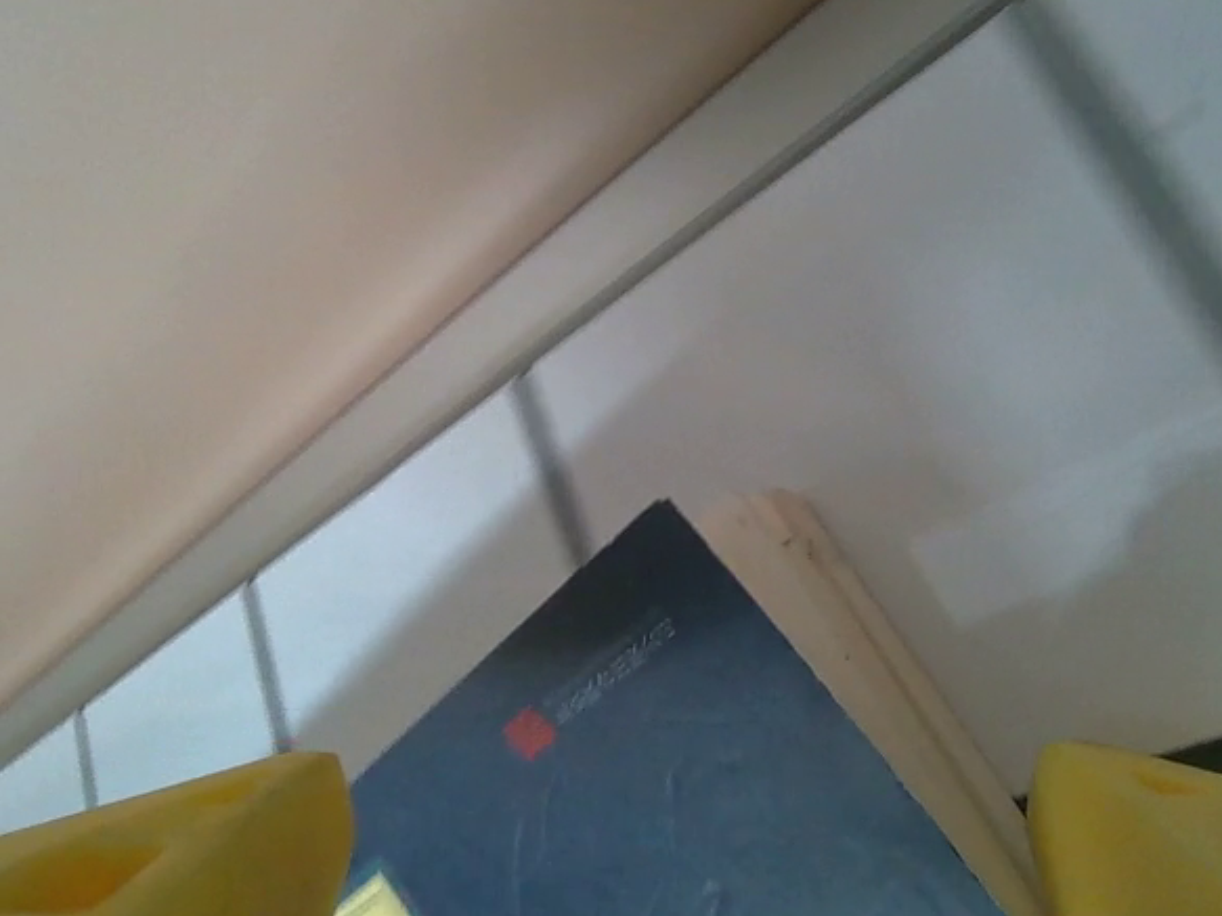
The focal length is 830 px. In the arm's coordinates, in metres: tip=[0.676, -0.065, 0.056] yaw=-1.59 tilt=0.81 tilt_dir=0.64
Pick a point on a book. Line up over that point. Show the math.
Book: pixel (642, 795)
Going straight down, the gripper lands at: (707, 782)
Error right in the image ~ -0.009 m
Error up in the image ~ -0.002 m
Image right, in the arm's axes = (cos(yaw), sin(yaw)) = (cos(-1.59), sin(-1.59)) = (-0.019, -1.000)
Image up, in the arm's axes = (-sin(yaw), cos(yaw)) = (1.000, -0.019)
Move = error right * image right + error up * image up = -0.009 * (-0.019, -1.000) + (-0.002) * (1.000, -0.019) = (-0.002, 0.009) m
New position = tip + move = (0.676, -0.065) + (-0.002, 0.009) = (0.674, -0.056) m
Length of the move = sqrt((-0.002)**2 + 0.009**2) = 0.009 m
Already lined up (within 0.02 m)? 0.009 < 0.02, so yes
